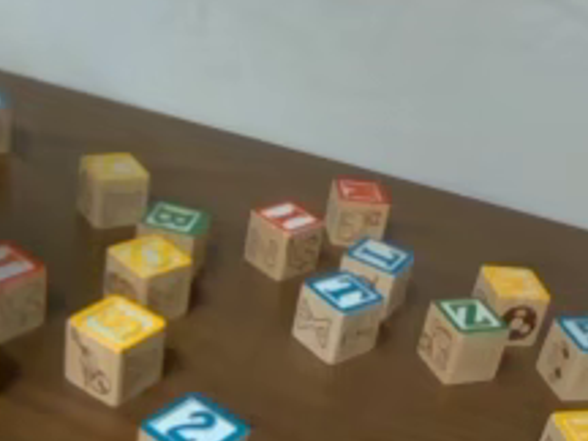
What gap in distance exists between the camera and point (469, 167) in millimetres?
609

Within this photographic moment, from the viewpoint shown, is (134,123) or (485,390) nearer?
(485,390)

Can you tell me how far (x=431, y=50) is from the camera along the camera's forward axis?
586mm

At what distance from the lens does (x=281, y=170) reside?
60.2cm

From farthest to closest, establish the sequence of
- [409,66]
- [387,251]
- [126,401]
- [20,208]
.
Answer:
[409,66], [20,208], [387,251], [126,401]

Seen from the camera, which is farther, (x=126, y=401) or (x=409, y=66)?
(x=409, y=66)

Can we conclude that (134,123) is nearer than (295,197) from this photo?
No

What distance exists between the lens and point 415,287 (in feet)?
1.62

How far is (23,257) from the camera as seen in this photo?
39.6 cm

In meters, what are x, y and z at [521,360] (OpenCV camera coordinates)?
(0.118, 0.072, 0.446)

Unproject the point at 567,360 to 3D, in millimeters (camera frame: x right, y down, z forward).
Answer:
(133, 68, 419)

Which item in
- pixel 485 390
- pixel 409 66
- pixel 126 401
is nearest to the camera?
pixel 126 401

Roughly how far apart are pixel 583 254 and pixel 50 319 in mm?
342

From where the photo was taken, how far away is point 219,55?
62.8cm

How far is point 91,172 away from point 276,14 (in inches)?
7.45

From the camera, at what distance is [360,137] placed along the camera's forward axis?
0.62 meters

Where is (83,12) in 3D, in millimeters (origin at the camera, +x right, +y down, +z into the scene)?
(-147, -145, 644)

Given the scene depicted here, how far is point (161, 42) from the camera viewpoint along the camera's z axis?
0.64 m

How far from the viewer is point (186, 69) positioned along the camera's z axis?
25.17 inches

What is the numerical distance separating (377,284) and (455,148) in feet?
0.64

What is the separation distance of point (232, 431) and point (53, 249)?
0.19 meters

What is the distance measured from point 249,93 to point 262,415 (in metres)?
0.31

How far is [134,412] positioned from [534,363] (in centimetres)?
20.6
